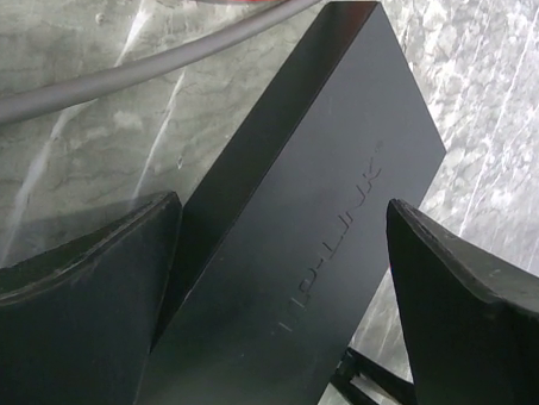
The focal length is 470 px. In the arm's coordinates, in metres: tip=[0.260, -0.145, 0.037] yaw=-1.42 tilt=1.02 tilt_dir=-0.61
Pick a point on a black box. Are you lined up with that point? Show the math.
Black box: at (281, 261)
Spot straight below the gripper: (272, 205)
Offset right in the image ≈ 0.006 m
Offset up in the image ≈ -0.022 m
Image right, in the arm's axes = (cos(yaw), sin(yaw)) = (cos(-1.42), sin(-1.42)) = (0.150, -0.989)
Image up, in the arm's axes = (-sin(yaw), cos(yaw)) = (0.989, 0.150)
Move = offset right × image right + offset up × image up = 0.006 × (0.150, -0.989) + (-0.022) × (0.989, 0.150) = (-0.021, -0.009) m
Target = tip + move = (0.260, -0.145) + (-0.021, -0.009) = (0.239, -0.154) m
Length of the move = √((-0.021)² + (-0.009)²) = 0.023 m
Lined up (within 0.02 m)? 0.023 ≥ 0.02, so no
